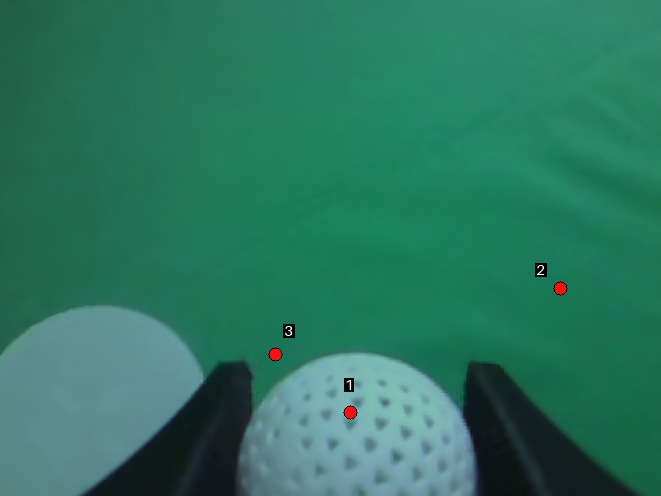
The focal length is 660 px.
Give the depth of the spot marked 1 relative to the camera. That's 9.6 cm.
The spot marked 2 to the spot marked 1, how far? roughly 24.0 cm
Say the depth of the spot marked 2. That's 31.2 cm.
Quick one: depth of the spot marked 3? It's 33.3 cm away.
